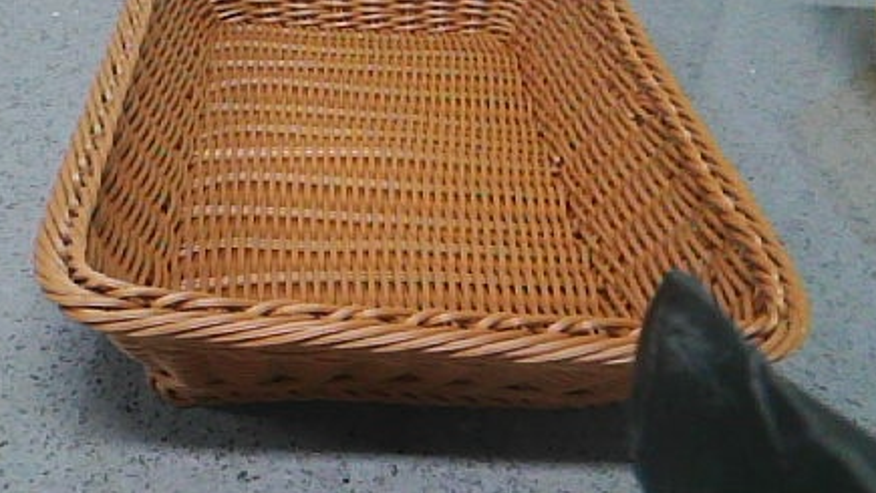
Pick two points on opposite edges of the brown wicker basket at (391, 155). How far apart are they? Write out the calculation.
True span ~ 24.0 cm
Edges: (68, 155), (724, 159)
Span in pixels = sqrt((724 - 68)**2 + (159 - 155)**2) = 656 px
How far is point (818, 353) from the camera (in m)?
0.385
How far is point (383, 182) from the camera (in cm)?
44.0
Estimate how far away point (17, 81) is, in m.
0.503
